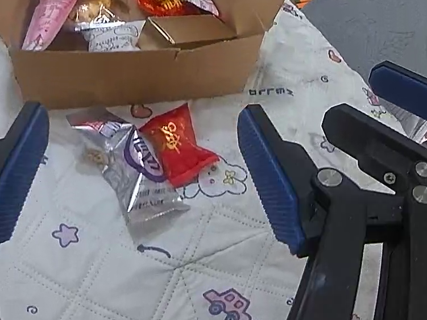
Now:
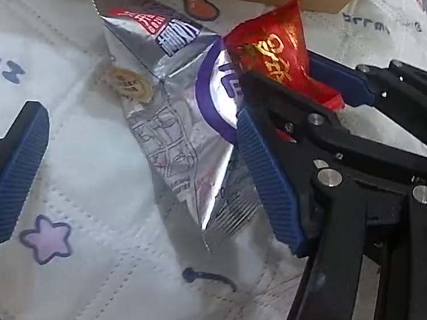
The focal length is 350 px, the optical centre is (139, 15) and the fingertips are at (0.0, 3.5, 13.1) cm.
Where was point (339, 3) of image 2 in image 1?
[237, 86]
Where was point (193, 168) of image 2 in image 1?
[126, 187]
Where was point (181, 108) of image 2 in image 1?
[120, 162]
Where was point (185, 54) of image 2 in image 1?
[117, 137]
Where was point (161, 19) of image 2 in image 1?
[101, 122]
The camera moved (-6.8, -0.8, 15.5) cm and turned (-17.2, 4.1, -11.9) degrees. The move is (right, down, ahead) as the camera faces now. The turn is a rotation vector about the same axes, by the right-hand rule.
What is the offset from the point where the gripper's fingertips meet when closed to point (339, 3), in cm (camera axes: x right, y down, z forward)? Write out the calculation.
In image 1: (237, 86)
Lens distortion: too large to triangulate
Depth by eye ≈ 21.3 cm
Right of the camera ≈ 13.8 cm
Down from the camera ≈ -0.8 cm
From the fingertips = (right, down, depth) - fingertips = (13.8, -0.8, 21.3) - (0.0, 3.5, 13.1) = (13.8, -4.3, 8.2) cm
Between the fingers? no
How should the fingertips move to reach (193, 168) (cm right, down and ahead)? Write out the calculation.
In image 1: (126, 187)
Lens distortion: too large to triangulate
Depth by eye ≈ 12.0 cm
Right of the camera ≈ 2.0 cm
Down from the camera ≈ 5.7 cm
From the fingertips = (right, down, depth) - fingertips = (2.0, 5.7, 12.0) - (0.0, 3.5, 13.1) = (2.0, 2.2, -1.1) cm
Between the fingers? no
